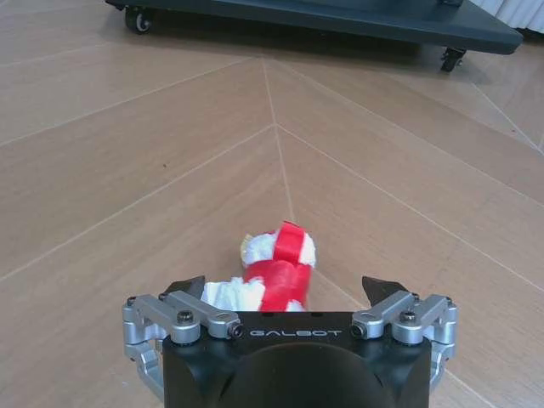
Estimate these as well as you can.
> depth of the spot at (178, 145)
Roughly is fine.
Looks like 36 cm.
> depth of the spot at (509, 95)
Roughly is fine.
Looks like 61 cm.
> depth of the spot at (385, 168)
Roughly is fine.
Looks like 40 cm.
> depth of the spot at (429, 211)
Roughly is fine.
Looks like 36 cm.
